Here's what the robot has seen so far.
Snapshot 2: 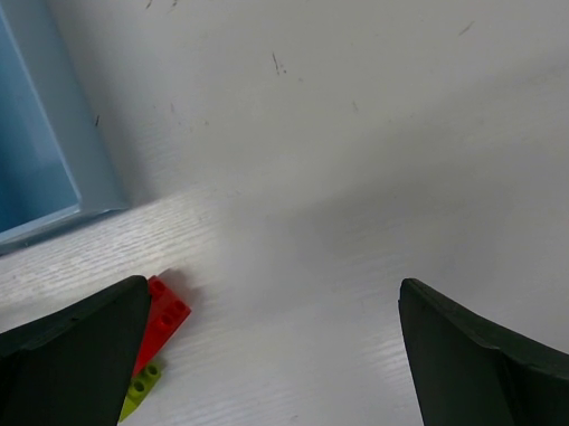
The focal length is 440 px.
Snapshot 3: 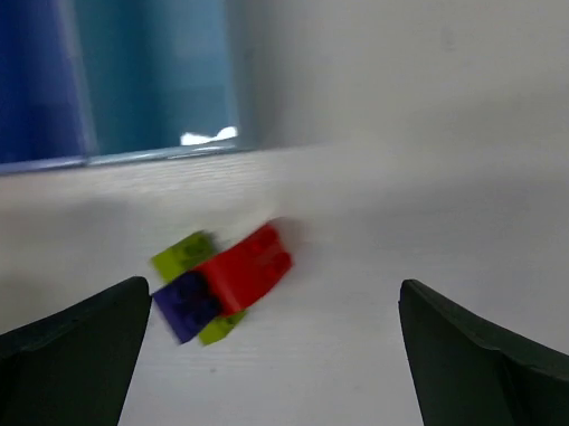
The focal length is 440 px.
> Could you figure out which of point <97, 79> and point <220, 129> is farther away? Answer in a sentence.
As for point <97, 79> and point <220, 129>, the farther away is point <220, 129>.
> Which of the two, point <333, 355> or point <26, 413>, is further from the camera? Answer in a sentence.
Of point <333, 355> and point <26, 413>, the one sitting further away is point <333, 355>.
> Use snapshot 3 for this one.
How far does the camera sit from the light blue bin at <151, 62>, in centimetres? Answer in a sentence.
As far as I can tell, the light blue bin at <151, 62> is 27.2 cm from the camera.
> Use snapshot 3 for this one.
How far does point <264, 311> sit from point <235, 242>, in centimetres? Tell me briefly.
The distance from point <235, 242> to point <264, 311> is 5.0 cm.
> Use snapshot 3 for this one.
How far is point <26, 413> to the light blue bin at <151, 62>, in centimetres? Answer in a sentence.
The estimated distance from the light blue bin at <151, 62> to point <26, 413> is 23.4 cm.
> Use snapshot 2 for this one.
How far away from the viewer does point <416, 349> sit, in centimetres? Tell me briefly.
Along the camera's viewing axis, point <416, 349> is 12.8 cm out.
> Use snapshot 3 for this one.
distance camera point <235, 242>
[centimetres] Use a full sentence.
The distance between the camera and point <235, 242> comes out to 28.7 cm.
